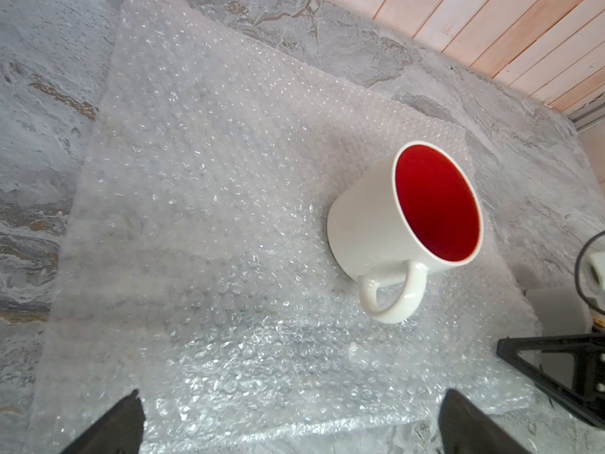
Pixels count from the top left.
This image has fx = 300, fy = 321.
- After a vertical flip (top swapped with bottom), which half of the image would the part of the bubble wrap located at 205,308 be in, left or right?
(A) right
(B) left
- B
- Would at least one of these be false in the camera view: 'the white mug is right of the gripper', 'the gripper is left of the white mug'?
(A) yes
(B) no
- B
